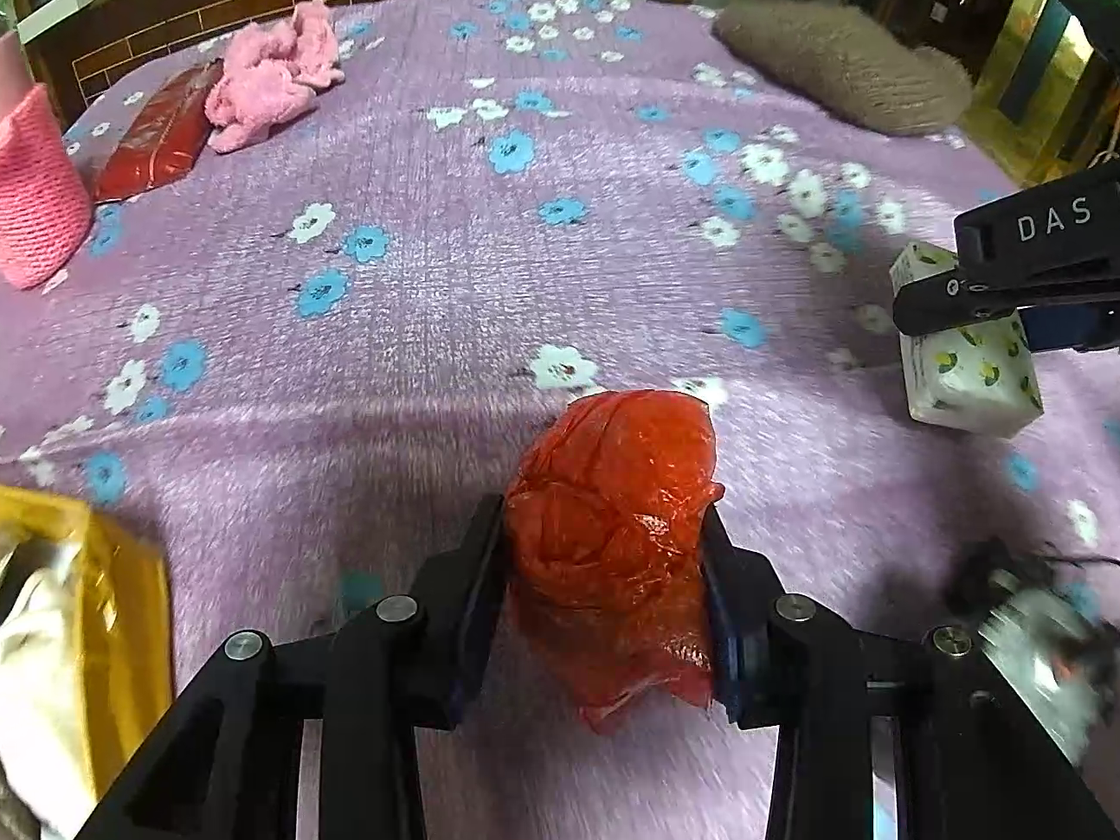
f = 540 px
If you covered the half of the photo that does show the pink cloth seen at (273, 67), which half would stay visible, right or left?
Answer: Right.
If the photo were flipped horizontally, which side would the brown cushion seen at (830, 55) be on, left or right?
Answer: Left.
